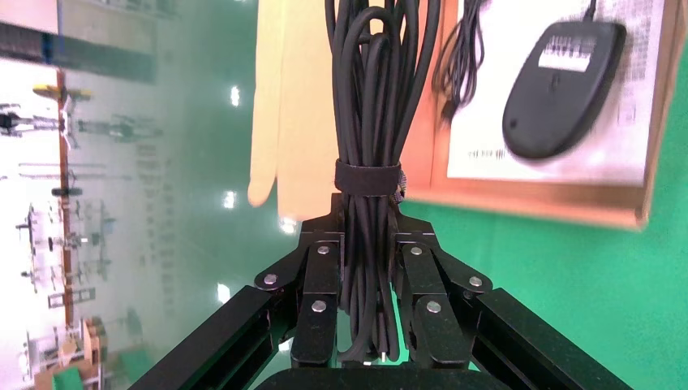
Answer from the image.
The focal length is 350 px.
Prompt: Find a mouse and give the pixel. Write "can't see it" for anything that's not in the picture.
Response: (560, 90)

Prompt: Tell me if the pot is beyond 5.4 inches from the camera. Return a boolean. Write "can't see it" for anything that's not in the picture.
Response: can't see it

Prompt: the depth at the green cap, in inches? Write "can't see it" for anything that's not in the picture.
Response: can't see it

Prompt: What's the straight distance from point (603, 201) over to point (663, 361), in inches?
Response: 4.3

